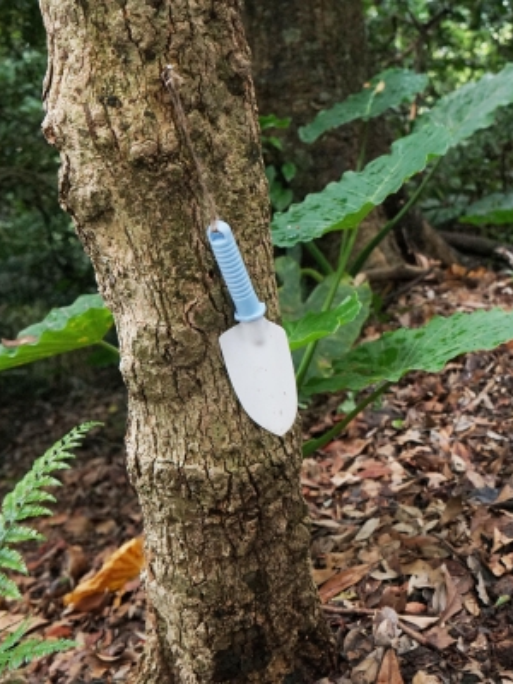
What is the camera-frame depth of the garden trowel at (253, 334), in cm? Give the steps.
Edges: (220, 220), (280, 437)
Actual size across the view ≈ 32.7 cm
Apparent size = √((280 - 220)² + (437 - 220)²) = 225 px
Focal length ≈ 740 px
Distance from the camera = focal length · actual size / apparent size = 740 · 32.7 / 225 = 107.5 cm
